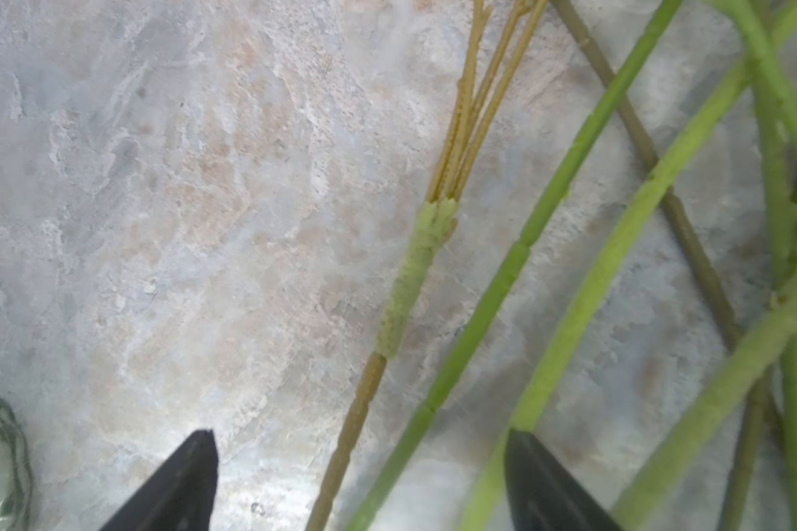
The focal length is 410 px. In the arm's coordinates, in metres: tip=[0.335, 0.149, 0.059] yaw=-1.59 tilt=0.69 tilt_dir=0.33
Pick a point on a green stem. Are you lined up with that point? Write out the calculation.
Green stem: pixel (444, 381)
Going straight down, the gripper lands at: (405, 403)
Offset right in the picture ≈ 0.015 m
Offset up in the picture ≈ 0.008 m
Picture right, in the arm's axes = (cos(yaw), sin(yaw)) = (cos(-1.59), sin(-1.59)) = (-0.019, -1.000)
Picture up, in the arm's axes = (-sin(yaw), cos(yaw)) = (1.000, -0.019)
Move = offset right × picture right + offset up × picture up = 0.015 × (-0.019, -1.000) + 0.008 × (1.000, -0.019) = (0.008, -0.015) m
New position = tip + move = (0.335, 0.149) + (0.008, -0.015) = (0.343, 0.134) m
Length of the move = √(0.008² + (-0.015)²) = 0.017 m
Lined up (within 0.02 m)? 0.017 < 0.02, so yes
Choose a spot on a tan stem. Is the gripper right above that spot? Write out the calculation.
Tan stem: pixel (346, 443)
Going straight down, the gripper lands at: (405, 403)
Offset right in the picture ≈ -0.021 m
Offset up in the picture ≈ -0.013 m
Picture right, in the arm's axes = (cos(yaw), sin(yaw)) = (cos(-1.59), sin(-1.59)) = (-0.019, -1.000)
Picture up, in the arm's axes = (-sin(yaw), cos(yaw)) = (1.000, -0.019)
Move = offset right × picture right + offset up × picture up = -0.021 × (-0.019, -1.000) + (-0.013) × (1.000, -0.019) = (-0.013, 0.021) m
New position = tip + move = (0.335, 0.149) + (-0.013, 0.021) = (0.322, 0.170) m
Length of the move = √((-0.013)² + 0.021²) = 0.025 m
Lined up (within 0.02 m)? 0.025 ≥ 0.02, so no
